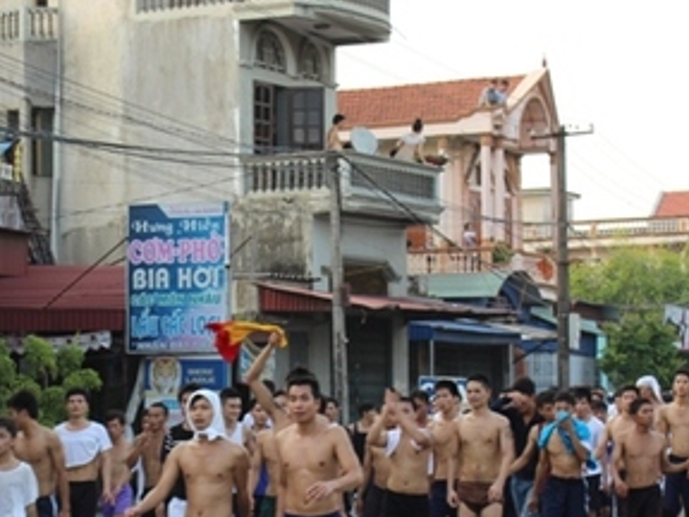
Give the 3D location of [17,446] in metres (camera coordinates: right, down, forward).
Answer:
(-2.50, 1.44, 14.94)

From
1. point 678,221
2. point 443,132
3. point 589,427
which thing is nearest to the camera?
point 589,427

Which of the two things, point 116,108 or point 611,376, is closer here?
point 116,108

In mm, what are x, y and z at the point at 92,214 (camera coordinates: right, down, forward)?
(-4878, -863, 37886)

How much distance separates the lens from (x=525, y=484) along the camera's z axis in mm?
18230

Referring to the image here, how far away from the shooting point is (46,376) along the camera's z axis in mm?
29306

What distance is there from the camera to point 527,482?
18.3 m

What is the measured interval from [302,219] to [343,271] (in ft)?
5.83

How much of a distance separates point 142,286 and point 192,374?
222cm

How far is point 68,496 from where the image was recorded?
15235mm

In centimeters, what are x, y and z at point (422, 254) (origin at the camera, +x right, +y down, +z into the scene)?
(174, -8, 4461)

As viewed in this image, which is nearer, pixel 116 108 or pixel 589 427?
pixel 589 427

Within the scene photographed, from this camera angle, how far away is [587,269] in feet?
209

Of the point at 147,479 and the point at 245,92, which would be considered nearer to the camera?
the point at 147,479

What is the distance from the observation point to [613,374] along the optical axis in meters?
57.3

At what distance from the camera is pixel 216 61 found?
120 feet

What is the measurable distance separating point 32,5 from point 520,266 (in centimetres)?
1621

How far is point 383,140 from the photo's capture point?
48.5 meters

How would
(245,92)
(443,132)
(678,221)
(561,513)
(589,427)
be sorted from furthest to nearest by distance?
(678,221)
(443,132)
(245,92)
(589,427)
(561,513)

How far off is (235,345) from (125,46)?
12579 millimetres

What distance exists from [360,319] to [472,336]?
3592 mm

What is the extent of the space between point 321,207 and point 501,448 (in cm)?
2027

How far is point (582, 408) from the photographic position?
22495mm
